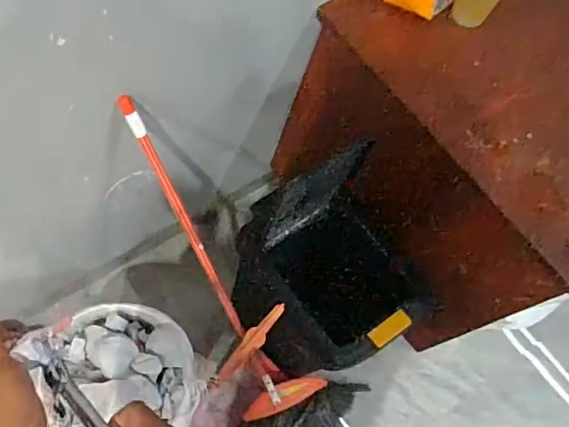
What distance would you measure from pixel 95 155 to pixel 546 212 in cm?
75.9

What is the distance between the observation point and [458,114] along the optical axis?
3.233 feet

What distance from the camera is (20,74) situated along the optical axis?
858 mm

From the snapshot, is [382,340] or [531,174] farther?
[382,340]

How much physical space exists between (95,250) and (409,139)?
0.742 m

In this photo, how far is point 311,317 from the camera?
1133 mm

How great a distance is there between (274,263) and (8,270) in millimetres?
567

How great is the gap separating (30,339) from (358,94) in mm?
850

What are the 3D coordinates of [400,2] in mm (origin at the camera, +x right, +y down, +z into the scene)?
(189, -367, 1008)

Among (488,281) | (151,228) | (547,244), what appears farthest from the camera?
(151,228)

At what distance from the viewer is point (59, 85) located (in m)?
0.896

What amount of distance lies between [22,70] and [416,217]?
0.770 metres

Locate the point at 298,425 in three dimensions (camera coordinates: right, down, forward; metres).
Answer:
(0.026, 0.531, 1.342)

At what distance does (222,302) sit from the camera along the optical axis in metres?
1.118

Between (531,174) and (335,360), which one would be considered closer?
(531,174)

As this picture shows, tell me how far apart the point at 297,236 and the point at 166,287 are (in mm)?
486

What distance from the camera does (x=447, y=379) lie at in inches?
60.97

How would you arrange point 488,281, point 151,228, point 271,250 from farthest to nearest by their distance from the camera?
point 151,228 > point 271,250 > point 488,281

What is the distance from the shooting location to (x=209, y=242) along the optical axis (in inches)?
59.16

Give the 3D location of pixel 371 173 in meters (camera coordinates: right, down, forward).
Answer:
(0.159, -0.077, 1.103)

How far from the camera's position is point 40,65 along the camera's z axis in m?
0.867

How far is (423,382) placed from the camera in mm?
1446

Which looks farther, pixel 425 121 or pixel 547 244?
pixel 425 121
